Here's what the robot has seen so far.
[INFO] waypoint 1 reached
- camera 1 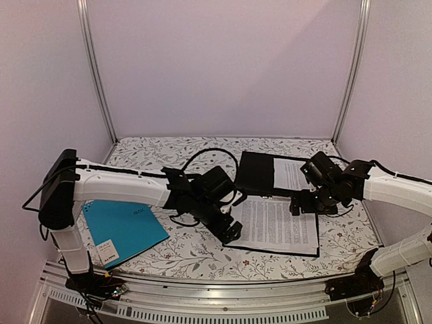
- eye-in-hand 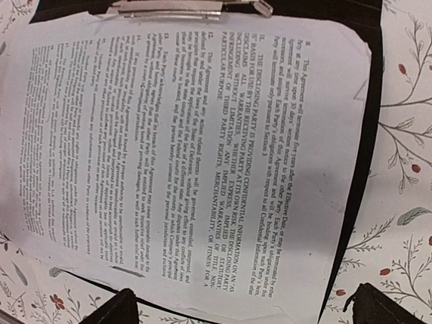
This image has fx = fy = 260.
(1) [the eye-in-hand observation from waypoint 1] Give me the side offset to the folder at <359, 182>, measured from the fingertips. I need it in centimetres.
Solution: I'd say 7.3 centimeters right.
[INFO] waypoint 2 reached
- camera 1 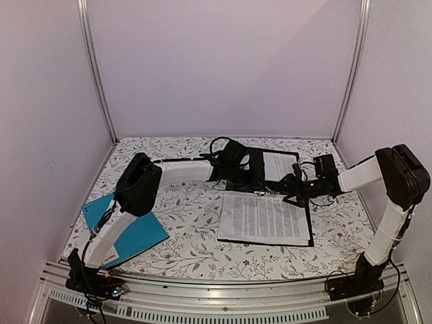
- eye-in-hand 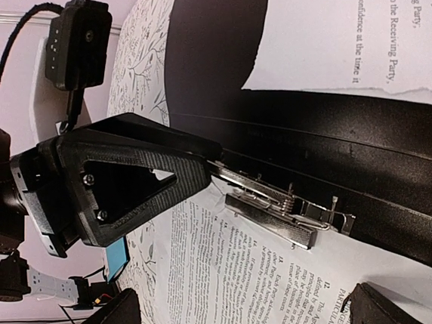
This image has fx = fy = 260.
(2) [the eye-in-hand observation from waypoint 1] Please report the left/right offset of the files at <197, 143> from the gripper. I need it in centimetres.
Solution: Best guess: 2.8 centimeters left.
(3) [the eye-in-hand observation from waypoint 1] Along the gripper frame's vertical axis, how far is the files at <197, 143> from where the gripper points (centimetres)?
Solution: 3.8 centimeters up.
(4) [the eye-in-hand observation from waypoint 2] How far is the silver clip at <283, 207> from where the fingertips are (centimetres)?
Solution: Looks like 4.8 centimeters.
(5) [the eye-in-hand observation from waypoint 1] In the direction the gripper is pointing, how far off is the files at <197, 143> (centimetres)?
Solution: 8.2 centimeters or so.
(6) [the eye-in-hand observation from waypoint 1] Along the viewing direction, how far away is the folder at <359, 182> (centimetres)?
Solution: Its depth is about 15.4 centimeters.
